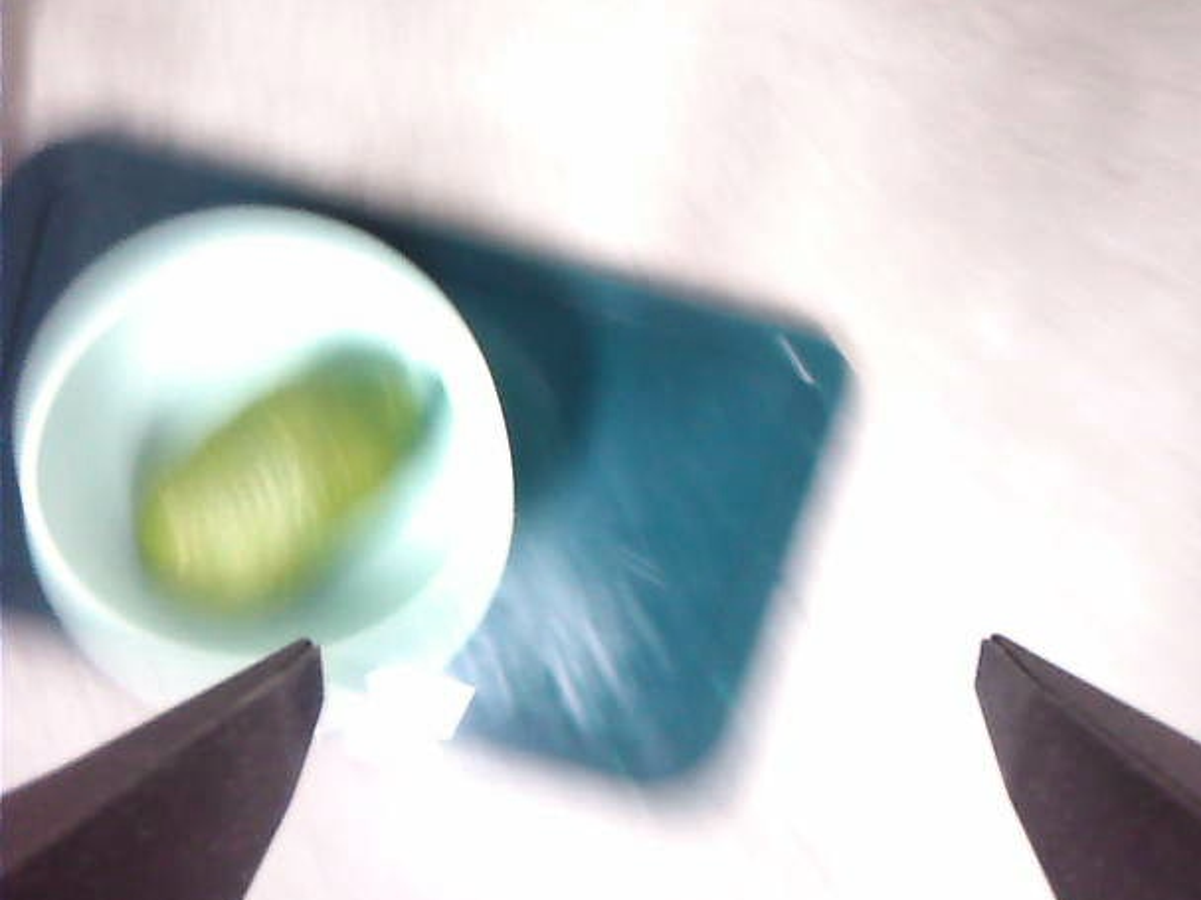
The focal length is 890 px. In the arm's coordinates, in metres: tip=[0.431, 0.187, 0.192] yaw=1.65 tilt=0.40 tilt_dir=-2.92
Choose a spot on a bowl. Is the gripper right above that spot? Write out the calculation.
Bowl: at (78, 406)
Going straight down, the gripper lands at: (676, 558)
Error right in the image ≈ -0.147 m
Error up in the image ≈ 0.041 m
Image right, in the arm's axes = (cos(yaw), sin(yaw)) = (cos(1.65), sin(1.65)) = (-0.079, 0.997)
Image up, in the arm's axes = (-sin(yaw), cos(yaw)) = (-0.997, -0.079)
Move = error right * image right + error up * image up = -0.147 * (-0.079, 0.997) + 0.041 * (-0.997, -0.079) = (-0.029, -0.150) m
Goal = tip + move = (0.431, 0.187) + (-0.029, -0.150) = (0.402, 0.037) m
Length of the move = sqrt((-0.029)^2 + (-0.150)^2) = 0.153 m
Lined up (within 0.02 m)? 0.153 >= 0.02, so no
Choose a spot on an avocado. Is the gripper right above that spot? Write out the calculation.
Avocado: at (277, 487)
Going straight down, the gripper lands at: (676, 558)
Error right in the image ≈ -0.101 m
Error up in the image ≈ 0.022 m
Image right, in the arm's axes = (cos(yaw), sin(yaw)) = (cos(1.65), sin(1.65)) = (-0.079, 0.997)
Image up, in the arm's axes = (-sin(yaw), cos(yaw)) = (-0.997, -0.079)
Move = error right * image right + error up * image up = -0.101 * (-0.079, 0.997) + 0.022 * (-0.997, -0.079) = (-0.014, -0.102) m
Goal = tip + move = (0.431, 0.187) + (-0.014, -0.102) = (0.417, 0.085) m
Length of the move = sqrt((-0.014)^2 + (-0.102)^2) = 0.103 m
Lined up (within 0.02 m)? 0.103 >= 0.02, so no
